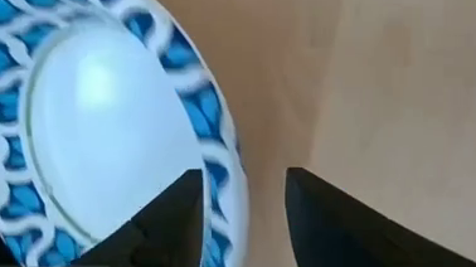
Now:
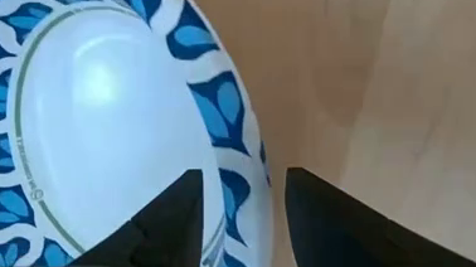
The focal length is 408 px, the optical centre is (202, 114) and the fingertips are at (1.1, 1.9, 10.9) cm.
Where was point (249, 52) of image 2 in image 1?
[226, 57]
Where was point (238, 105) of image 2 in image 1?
[217, 106]
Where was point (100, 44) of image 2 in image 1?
[100, 56]
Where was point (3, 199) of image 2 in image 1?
[17, 194]
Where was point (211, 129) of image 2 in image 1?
[196, 127]
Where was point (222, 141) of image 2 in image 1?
[205, 137]
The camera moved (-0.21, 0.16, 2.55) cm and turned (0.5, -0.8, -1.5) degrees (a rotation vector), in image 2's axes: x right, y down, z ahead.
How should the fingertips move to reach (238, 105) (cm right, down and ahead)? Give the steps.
Match in image 1: (217, 106)
Lens distortion: small
Corrected for the turn = (217, 106) rotated by (-0.5, 0.8, 1.5) degrees = (223, 110)
Parallax in x = 223 − 238 = -15 px
Pixels from centre = 223 − 202 = 21 px
Depth = (focal length × move right − pixels from centre × move ahead) ÷ parallax = (408 × (-0.21) − 21 × 2.55) ÷ (-15) = (-85.68 − 53.55) ÷ (-15) = -139.23 ÷ (-15) = 9.3 cm
Right of the camera = (x − centre x) × depth ÷ focal length = (238 − 202) × 9.3 ÷ 408 = 0.8 cm
Down from the camera = (y − centre y) × depth ÷ focal length = (105 − 114) × 9.3 ÷ 408 = -0.2 cm
Offset = (right, down, depth) − fingertips = (0.8, -0.2, 9.3) − (1.1, 1.9, 10.9) = (-0.3, -2.1, -1.6) cm
If I closed now, would that point be between the fingertips? no
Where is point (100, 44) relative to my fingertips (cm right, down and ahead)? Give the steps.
Match in image 1: (100, 56)
Lens distortion: small
Corrected for the turn = (100, 56) rotated by (-0.5, 0.8, 1.5) degrees = (108, 57)
Parallax in y = 57 − 44 = 13 px
Pixels from centre = 57 − 114 = -57 px
Depth = (focal length × move down − pixels from centre × move ahead) ÷ parallax = (408 × 0.16 − (-57) × 2.55) ÷ 13 = (65.28 − (-145.35)) ÷ 13 = 210.63 ÷ 13 = 16.2 cm
Right of the camera = (x − centre x) × depth ÷ focal length = (100 − 202) × 16.2 ÷ 408 = -4.0 cm
Down from the camera = (y − centre y) × depth ÷ focal length = (44 − 114) × 16.2 ÷ 408 = -2.8 cm
Offset = (right, down, depth) − fingertips = (-4.0, -2.8, 16.2) − (1.1, 1.9, 10.9) = (-5.1, -4.7, 5.3) cm
If I closed now, would that point be between the fingertips? no
